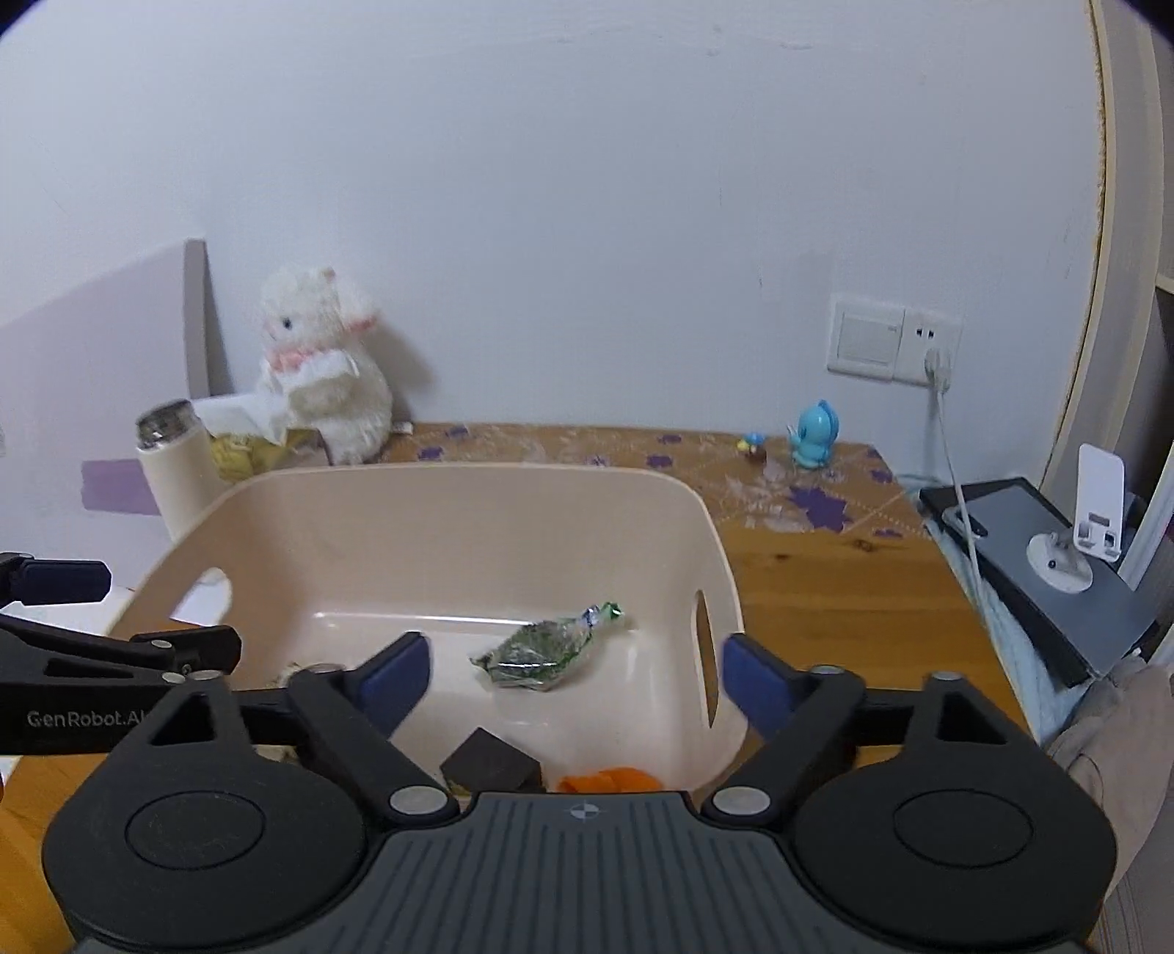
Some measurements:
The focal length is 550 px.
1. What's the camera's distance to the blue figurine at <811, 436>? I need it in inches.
21.5 in.
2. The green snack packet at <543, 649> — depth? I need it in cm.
32.4 cm.
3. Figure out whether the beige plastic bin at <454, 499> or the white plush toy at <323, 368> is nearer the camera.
The beige plastic bin.
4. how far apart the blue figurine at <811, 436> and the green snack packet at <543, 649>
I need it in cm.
38.4 cm.
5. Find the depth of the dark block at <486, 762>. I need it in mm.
249 mm.
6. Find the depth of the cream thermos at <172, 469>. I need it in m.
0.347 m.
